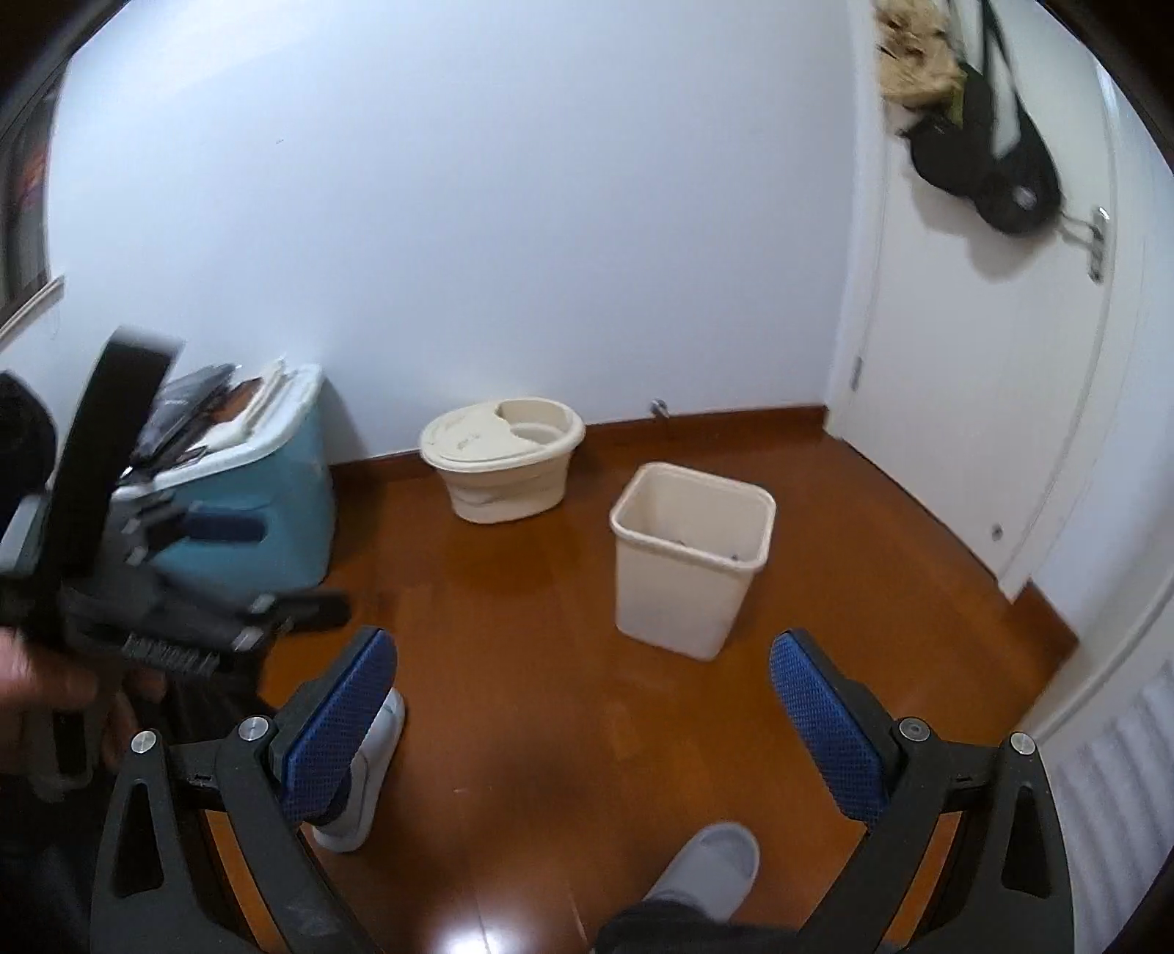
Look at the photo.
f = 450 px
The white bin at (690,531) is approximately 207 mm in width.
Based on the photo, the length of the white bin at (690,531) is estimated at 312 mm.
